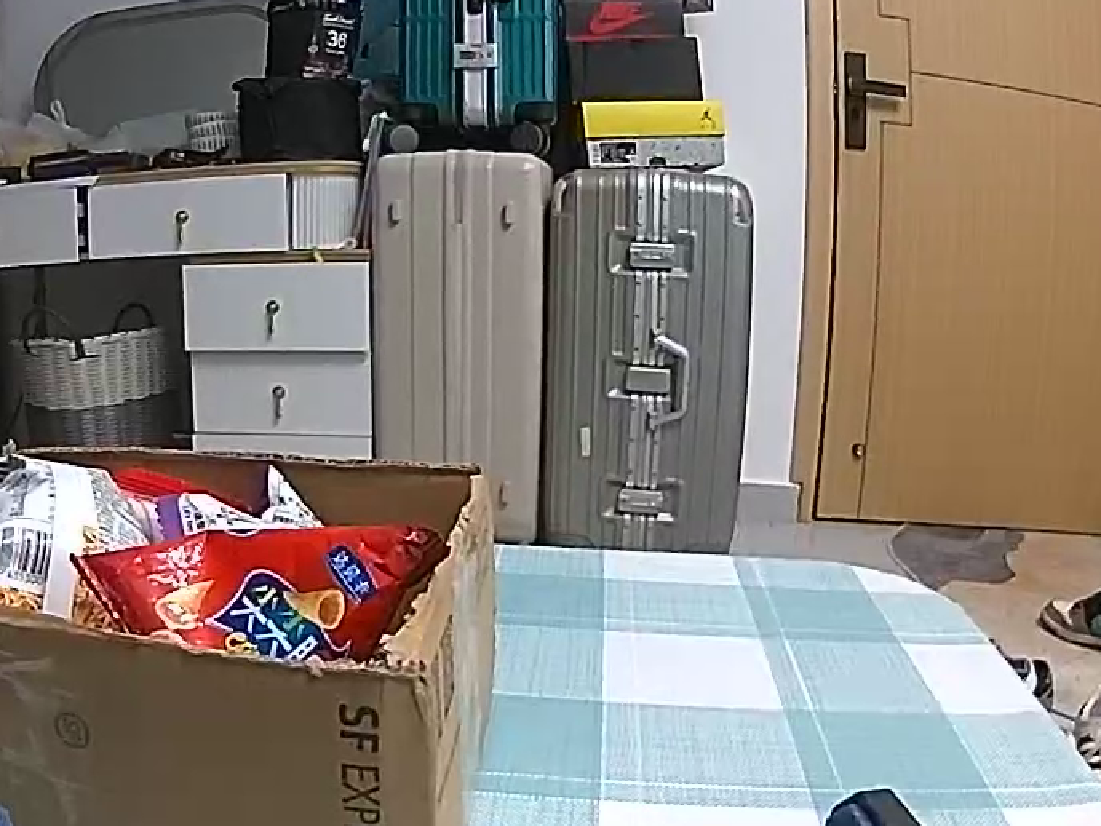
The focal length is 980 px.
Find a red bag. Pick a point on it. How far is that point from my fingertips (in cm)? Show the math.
Where the fingertips would meet: pixel (423, 797), depth ~ 12.9 cm
Red bag: pixel (258, 596), depth ~ 25.8 cm
Forward = object depth - fingertip depth = 25.8 - 12.9 = 12.9 cm
Right of the fingertips ~ -4.3 cm
Down from the fingertips ~ -1.8 cm
Distance = sqrt(forward**2 + right**2 + down**2) = sqrt(12.9**2 + (-4.3)**2 + (-1.8)**2) = 13.7 cm
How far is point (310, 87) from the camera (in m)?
1.784
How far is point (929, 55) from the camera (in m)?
2.028
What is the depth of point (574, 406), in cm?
178.2
